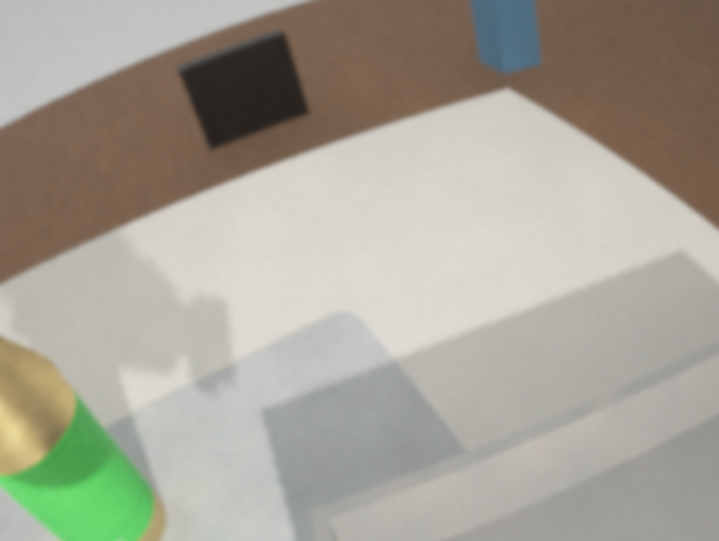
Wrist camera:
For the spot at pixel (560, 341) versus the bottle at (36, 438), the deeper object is the spot at pixel (560, 341).
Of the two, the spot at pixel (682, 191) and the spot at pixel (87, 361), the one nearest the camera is the spot at pixel (87, 361).
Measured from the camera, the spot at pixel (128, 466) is 0.256 m away.
